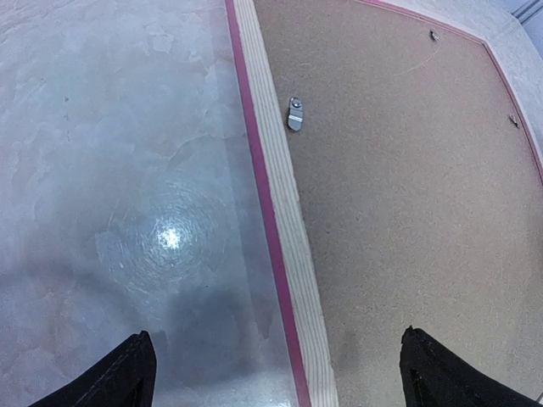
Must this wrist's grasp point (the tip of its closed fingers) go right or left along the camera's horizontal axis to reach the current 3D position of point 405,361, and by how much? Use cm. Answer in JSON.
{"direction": "right", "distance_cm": 4.6}

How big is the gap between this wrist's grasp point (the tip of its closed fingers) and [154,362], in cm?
4.6

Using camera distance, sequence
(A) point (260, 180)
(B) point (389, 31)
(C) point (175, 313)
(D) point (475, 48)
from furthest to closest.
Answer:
1. (D) point (475, 48)
2. (B) point (389, 31)
3. (A) point (260, 180)
4. (C) point (175, 313)

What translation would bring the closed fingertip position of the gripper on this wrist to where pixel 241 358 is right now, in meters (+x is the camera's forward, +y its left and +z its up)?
(0.040, 0.017, -0.025)

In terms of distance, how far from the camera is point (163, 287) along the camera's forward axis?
0.133 metres

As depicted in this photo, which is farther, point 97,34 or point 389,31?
point 389,31

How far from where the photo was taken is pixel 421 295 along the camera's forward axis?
158mm

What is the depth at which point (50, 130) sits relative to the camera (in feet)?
0.436

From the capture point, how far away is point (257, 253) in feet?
0.493

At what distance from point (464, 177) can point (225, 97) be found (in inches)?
7.05

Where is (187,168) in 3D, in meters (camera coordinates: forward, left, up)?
(0.151, 0.044, 0.019)

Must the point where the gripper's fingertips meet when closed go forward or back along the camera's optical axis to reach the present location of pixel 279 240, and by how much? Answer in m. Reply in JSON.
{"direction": "forward", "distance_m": 0.042}

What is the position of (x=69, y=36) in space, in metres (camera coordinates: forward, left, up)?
(0.148, 0.139, 0.115)

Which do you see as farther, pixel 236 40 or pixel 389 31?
pixel 389 31

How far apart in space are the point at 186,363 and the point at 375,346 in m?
0.098

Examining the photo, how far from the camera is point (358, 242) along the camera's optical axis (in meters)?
0.155

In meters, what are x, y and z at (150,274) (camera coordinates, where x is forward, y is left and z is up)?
(0.133, 0.058, -0.034)

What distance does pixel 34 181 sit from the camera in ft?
0.409

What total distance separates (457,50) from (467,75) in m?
0.037

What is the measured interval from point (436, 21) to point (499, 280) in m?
0.264

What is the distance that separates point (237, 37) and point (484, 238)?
8.79 inches

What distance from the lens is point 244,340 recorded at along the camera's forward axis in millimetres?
137

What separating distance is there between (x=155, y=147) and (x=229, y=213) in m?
0.053

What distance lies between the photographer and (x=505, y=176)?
21.2cm

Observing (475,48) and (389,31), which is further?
(475,48)

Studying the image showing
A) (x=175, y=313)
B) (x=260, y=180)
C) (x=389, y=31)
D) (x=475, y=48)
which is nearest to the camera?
(x=175, y=313)

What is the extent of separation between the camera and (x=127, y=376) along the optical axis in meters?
0.074
